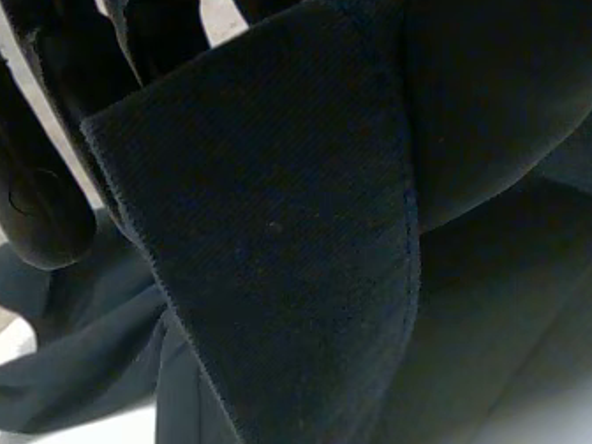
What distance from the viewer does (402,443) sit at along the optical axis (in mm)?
251

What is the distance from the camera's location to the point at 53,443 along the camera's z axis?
396 millimetres

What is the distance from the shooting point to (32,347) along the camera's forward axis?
22.26 inches

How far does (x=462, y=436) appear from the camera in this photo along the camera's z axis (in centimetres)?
23.8

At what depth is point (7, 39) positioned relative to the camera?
2.148 ft

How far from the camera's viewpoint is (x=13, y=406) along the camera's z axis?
1.451 ft
